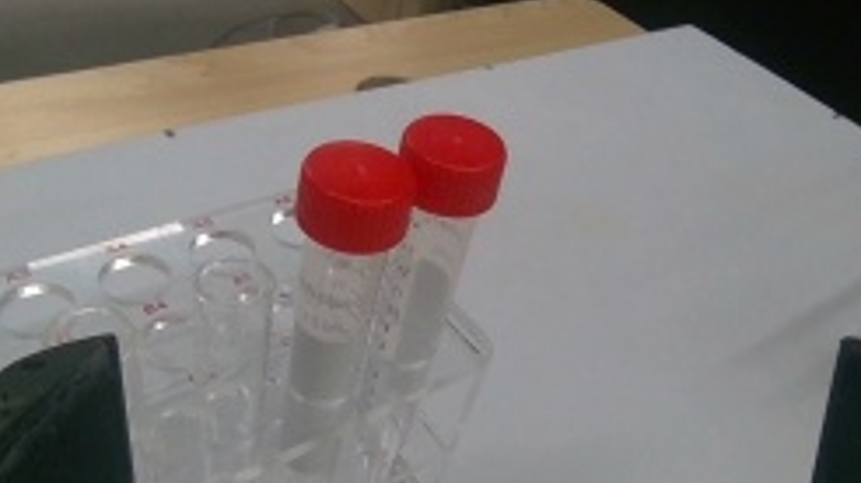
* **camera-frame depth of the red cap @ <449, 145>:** 5.7 inches
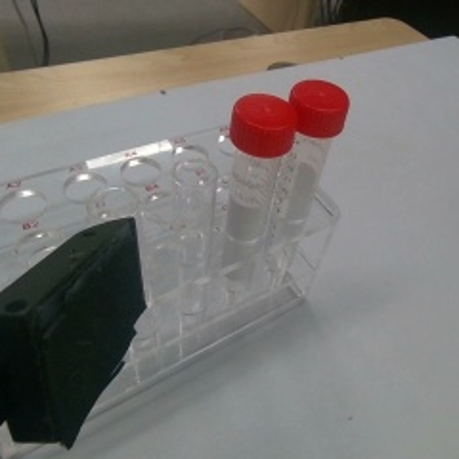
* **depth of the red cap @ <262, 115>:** 5.1 inches
